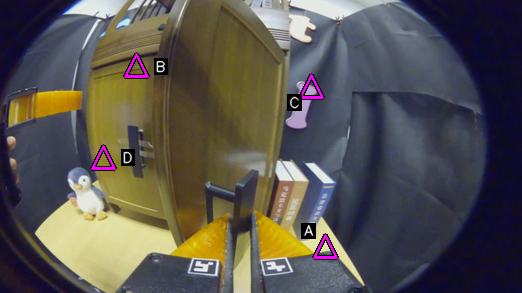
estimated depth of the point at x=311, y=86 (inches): 36.3
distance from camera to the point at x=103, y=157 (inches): 12.7
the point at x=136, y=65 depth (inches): 10.2
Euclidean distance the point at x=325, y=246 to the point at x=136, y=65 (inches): 33.5
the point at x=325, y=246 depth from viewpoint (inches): 18.1
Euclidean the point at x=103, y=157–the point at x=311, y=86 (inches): 42.9
